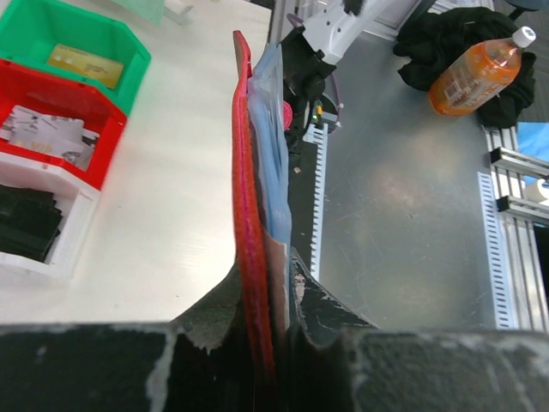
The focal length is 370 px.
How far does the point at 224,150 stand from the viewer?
59.8 centimetres

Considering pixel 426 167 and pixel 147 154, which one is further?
pixel 426 167

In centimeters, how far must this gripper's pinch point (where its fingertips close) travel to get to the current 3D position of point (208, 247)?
39.8

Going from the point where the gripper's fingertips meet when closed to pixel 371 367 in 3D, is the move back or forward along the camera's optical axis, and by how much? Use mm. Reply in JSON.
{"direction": "back", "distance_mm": 117}

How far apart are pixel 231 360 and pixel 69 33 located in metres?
0.640

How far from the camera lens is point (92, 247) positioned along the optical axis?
48.6cm

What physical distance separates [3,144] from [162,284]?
9.86 inches

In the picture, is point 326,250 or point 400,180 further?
point 400,180

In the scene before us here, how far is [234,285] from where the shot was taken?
10.4 centimetres

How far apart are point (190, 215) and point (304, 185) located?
0.193 meters

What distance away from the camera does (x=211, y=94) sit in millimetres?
628

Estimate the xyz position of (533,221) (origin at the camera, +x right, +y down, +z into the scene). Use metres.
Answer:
(0.532, 0.031, 0.754)

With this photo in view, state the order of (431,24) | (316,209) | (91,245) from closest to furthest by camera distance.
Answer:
(91,245) < (316,209) < (431,24)

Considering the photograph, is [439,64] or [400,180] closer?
[400,180]

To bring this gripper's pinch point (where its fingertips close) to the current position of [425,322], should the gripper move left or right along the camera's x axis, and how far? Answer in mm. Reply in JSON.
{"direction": "right", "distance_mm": 245}

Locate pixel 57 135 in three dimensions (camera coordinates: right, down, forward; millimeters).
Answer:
(-301, -98, 511)

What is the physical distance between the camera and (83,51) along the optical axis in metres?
0.578

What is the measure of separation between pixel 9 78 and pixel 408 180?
0.643 meters

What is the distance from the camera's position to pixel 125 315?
1.540 feet

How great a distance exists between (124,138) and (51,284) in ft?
0.744

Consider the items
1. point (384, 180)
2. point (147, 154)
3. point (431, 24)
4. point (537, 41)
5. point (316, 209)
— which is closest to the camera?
point (147, 154)

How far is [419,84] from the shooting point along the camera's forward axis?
0.777 m

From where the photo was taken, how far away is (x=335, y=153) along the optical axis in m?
0.663

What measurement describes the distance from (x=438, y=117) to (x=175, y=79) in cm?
53.8

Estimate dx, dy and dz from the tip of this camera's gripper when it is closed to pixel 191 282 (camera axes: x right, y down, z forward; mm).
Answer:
(-112, 87, 360)

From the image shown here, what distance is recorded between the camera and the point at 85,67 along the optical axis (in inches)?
22.43

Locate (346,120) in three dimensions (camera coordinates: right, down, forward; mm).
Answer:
(135, -160, 698)
